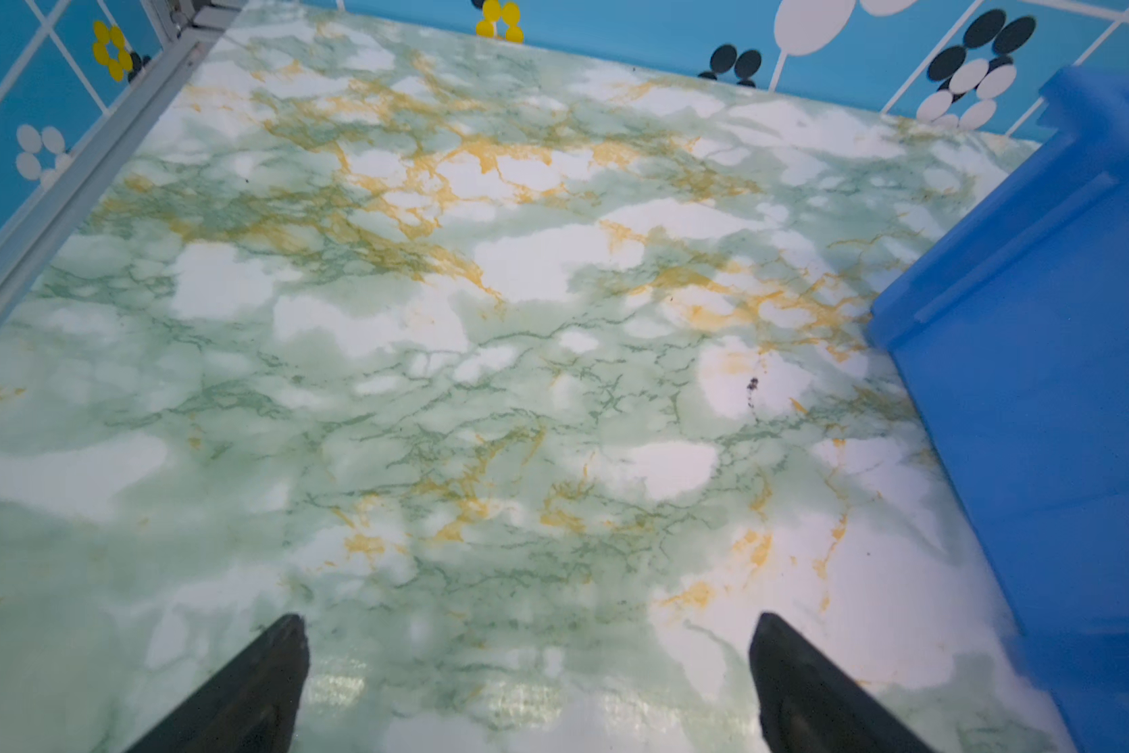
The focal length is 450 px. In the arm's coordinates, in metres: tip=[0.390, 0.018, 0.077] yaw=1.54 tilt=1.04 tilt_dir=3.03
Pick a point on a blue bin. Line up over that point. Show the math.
Blue bin: at (1009, 325)
Where the gripper would land: (490, 659)
Error right in the picture ≈ 0.194 m
Error up in the picture ≈ 0.101 m
Picture right, in the arm's axes = (cos(yaw), sin(yaw)) = (cos(1.54), sin(1.54)) = (0.031, 1.000)
Picture up, in the arm's axes = (-sin(yaw), cos(yaw)) = (-1.000, 0.031)
Move = error right × picture right + error up × picture up = 0.194 × (0.031, 1.000) + 0.101 × (-1.000, 0.031) = (-0.095, 0.197) m
Target = tip + move = (0.390, 0.018) + (-0.095, 0.197) = (0.295, 0.215) m
Length of the move = √((-0.095)² + 0.197²) = 0.219 m
Already lined up (within 0.02 m)? 0.219 ≥ 0.02, so no
